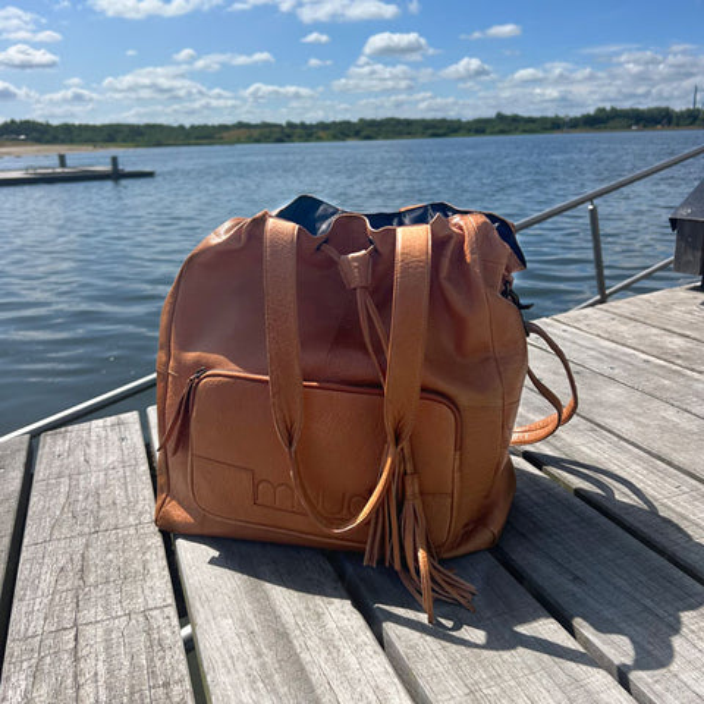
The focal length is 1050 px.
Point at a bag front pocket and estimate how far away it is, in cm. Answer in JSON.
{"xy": [324, 455], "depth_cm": 102.3}
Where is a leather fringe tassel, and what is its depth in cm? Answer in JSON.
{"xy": [412, 543], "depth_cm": 101.1}
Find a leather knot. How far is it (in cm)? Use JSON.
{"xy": [352, 266], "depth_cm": 101.0}
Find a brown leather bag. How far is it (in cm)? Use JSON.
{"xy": [346, 385], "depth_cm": 101.6}
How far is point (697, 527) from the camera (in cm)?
111.3
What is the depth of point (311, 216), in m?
1.128
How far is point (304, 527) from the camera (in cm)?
105.7
